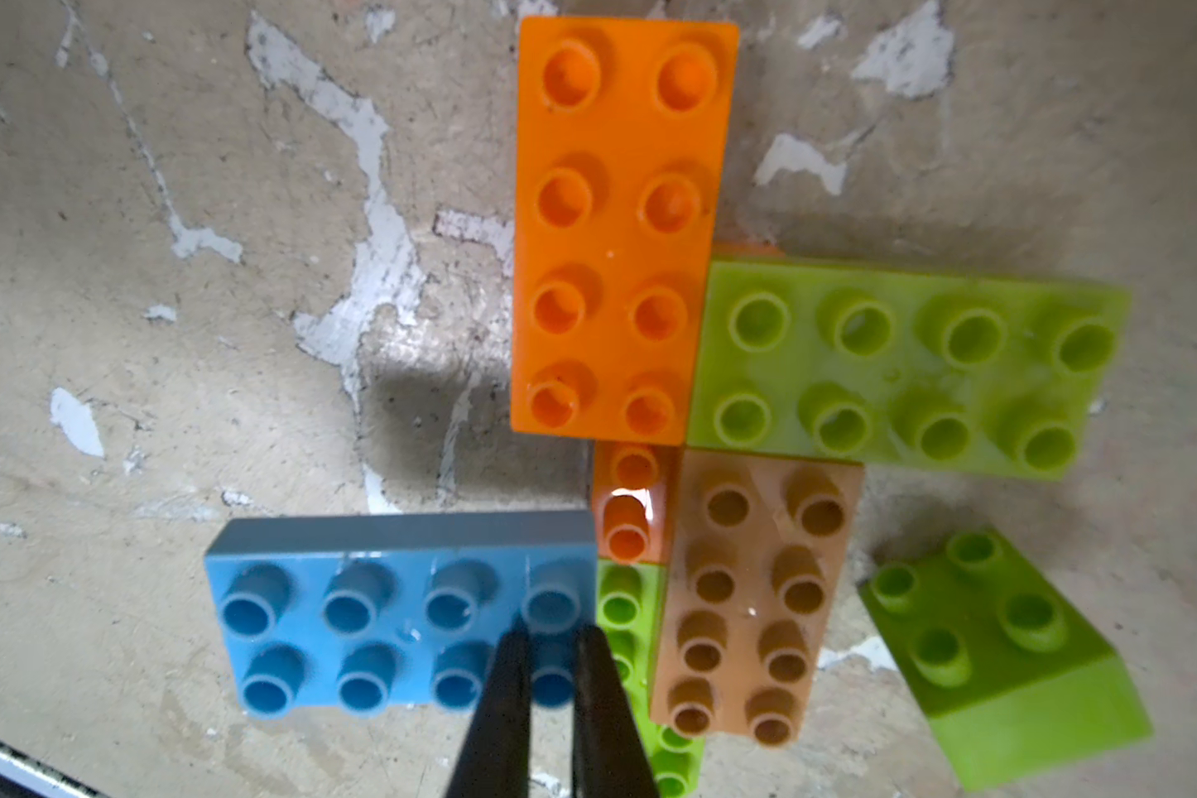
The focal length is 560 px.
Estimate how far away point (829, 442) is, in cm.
9.5
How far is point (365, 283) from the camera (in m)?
0.12
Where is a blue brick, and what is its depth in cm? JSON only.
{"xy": [367, 609], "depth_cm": 8.8}
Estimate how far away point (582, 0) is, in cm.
9.7
